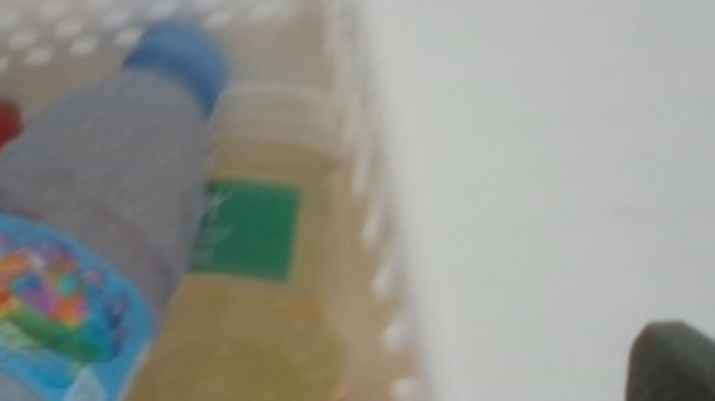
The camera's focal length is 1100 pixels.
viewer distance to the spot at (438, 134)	0.368 m
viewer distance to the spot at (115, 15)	0.336 m
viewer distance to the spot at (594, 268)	0.358 m
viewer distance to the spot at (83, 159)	0.279 m
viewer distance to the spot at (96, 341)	0.252 m
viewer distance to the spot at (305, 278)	0.315 m
